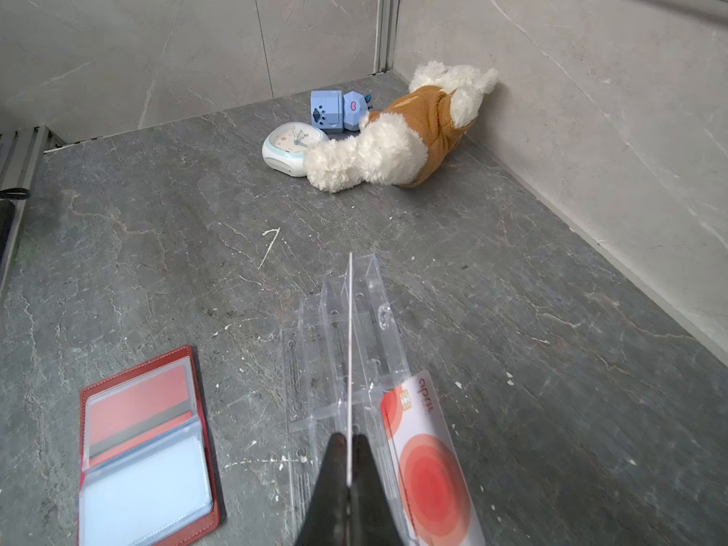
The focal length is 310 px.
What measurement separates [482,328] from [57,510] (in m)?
0.41

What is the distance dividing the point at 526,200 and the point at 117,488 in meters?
0.56

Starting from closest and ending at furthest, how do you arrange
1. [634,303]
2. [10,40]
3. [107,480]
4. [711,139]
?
[107,480] → [711,139] → [634,303] → [10,40]

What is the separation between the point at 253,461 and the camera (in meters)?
0.27

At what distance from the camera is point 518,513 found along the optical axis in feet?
0.83

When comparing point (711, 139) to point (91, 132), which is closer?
point (711, 139)

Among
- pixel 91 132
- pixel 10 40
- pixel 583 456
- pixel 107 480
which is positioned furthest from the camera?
pixel 91 132

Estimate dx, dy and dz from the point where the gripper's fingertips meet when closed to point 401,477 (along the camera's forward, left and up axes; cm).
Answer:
(10.8, -3.0, -7.5)

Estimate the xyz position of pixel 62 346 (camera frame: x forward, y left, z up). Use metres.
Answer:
(0.316, 0.328, -0.074)

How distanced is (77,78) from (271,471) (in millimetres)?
722

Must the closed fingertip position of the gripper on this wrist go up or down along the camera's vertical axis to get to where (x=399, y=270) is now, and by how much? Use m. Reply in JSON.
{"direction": "up", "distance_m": 0.054}

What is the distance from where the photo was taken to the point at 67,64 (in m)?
0.52

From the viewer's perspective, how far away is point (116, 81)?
564 millimetres

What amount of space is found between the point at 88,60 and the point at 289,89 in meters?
0.37

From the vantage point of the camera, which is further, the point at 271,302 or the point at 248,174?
the point at 248,174

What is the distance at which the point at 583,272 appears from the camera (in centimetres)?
39.3

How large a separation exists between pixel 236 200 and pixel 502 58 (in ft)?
1.51

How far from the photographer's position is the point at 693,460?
0.28 metres

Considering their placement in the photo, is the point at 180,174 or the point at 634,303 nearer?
the point at 634,303

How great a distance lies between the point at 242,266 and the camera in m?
0.38

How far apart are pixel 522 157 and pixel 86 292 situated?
0.64 metres

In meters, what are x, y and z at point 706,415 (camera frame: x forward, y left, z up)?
(0.304, -0.319, -0.124)

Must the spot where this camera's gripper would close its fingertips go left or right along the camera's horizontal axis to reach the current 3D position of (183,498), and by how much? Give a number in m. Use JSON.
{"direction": "left", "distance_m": 0.140}

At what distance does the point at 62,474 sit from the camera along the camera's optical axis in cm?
25.2

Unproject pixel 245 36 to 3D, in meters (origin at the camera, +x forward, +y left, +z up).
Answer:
(0.604, 0.241, 0.447)

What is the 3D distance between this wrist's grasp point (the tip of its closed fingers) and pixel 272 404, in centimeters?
22.5

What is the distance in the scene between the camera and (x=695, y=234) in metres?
0.35
